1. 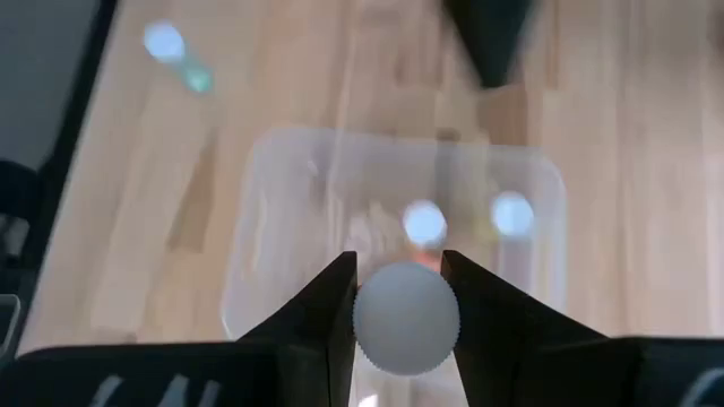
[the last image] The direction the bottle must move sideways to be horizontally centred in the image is right.
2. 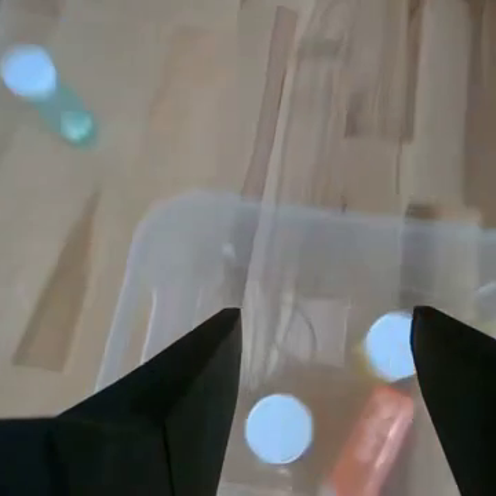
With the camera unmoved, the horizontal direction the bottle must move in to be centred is right.
